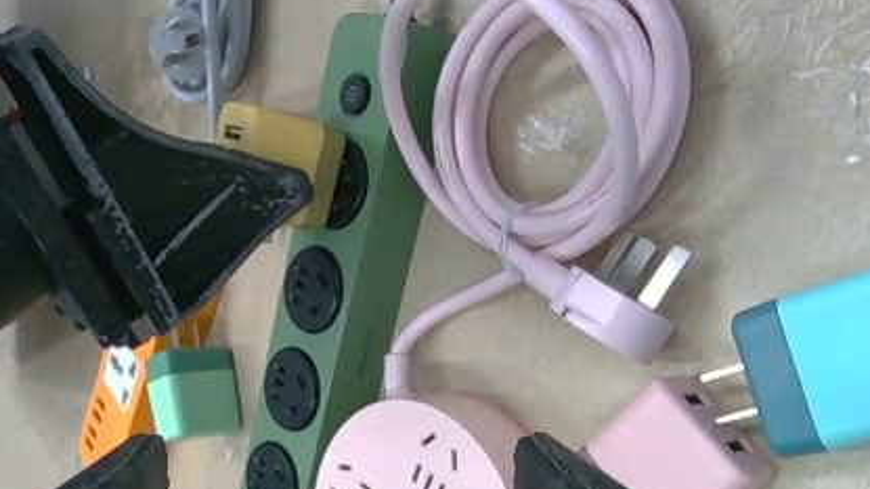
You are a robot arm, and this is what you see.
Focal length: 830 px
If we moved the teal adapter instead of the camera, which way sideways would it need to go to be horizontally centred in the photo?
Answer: left
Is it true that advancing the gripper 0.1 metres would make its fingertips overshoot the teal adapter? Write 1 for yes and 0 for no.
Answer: 1
